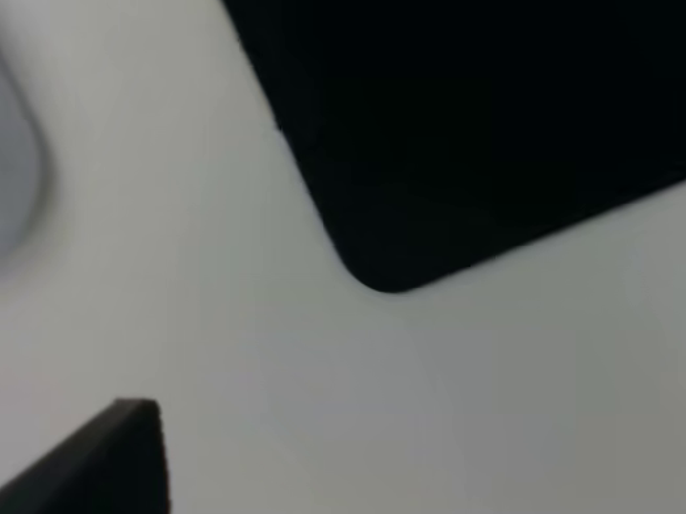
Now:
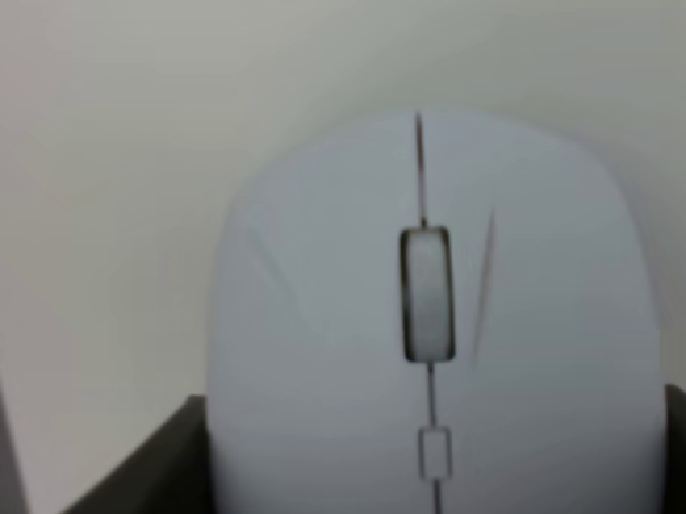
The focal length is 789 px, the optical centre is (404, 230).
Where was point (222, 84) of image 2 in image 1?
out of view
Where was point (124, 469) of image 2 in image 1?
on the gripper
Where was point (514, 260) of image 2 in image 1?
out of view
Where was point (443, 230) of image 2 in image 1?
out of view
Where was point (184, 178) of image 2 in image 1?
out of view
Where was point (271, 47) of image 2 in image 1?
out of view
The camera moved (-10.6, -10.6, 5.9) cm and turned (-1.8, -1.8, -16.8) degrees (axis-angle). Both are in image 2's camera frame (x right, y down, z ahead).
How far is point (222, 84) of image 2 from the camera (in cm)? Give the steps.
Same point in image 1: out of view, so can't triangulate
Depth by eye ≈ 14.3 cm
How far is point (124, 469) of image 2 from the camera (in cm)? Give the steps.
Same point in image 1: it moves with the camera, so can't triangulate
Depth by eye ≈ 10.4 cm
